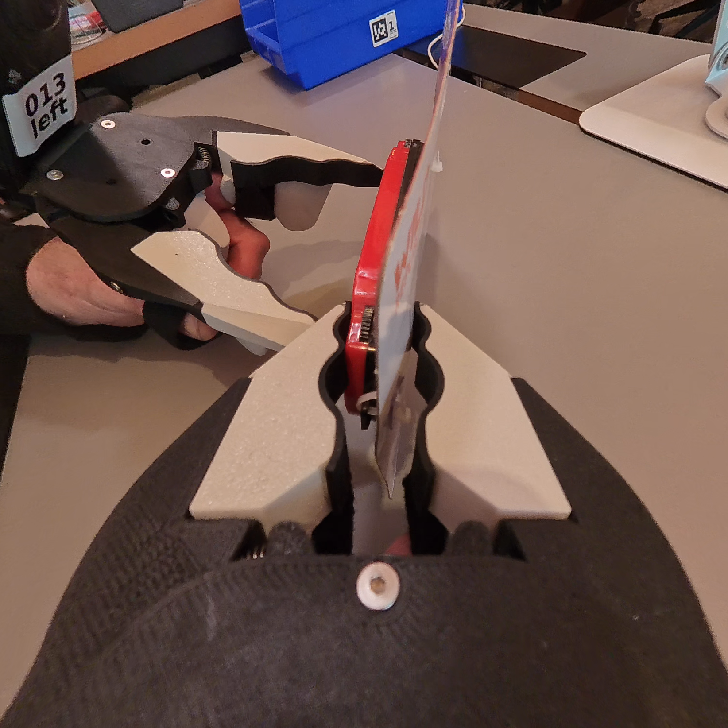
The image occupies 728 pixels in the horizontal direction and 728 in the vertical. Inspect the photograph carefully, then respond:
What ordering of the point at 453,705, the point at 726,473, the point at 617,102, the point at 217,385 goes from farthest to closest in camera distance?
the point at 617,102
the point at 217,385
the point at 726,473
the point at 453,705

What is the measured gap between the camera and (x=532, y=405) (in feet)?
0.275

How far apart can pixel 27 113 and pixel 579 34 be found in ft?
1.799

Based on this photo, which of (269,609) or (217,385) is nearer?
(269,609)

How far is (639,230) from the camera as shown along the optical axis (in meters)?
0.215

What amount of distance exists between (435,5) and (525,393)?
645 mm

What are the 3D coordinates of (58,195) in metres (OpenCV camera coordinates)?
(-0.126, -0.070, 0.151)

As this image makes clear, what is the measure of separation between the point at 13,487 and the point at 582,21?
102.94 inches

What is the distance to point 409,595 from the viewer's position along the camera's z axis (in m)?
0.051

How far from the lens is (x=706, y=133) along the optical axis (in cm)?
24.1

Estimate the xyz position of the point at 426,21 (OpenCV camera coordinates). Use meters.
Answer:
(0.092, -0.497, 0.480)

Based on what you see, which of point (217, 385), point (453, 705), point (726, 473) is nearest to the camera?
point (453, 705)

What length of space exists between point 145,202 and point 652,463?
9.70 inches

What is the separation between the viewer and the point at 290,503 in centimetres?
6.8

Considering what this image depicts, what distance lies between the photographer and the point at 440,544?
0.512 ft

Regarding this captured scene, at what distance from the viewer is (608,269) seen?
0.206 meters

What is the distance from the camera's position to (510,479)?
0.225 feet

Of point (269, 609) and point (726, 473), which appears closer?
point (269, 609)

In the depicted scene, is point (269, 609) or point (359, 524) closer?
point (269, 609)

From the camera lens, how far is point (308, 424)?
8.2 cm

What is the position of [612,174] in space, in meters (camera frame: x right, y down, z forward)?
(0.187, -0.142, 0.248)

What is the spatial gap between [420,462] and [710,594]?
136 mm

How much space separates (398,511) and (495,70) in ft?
1.594
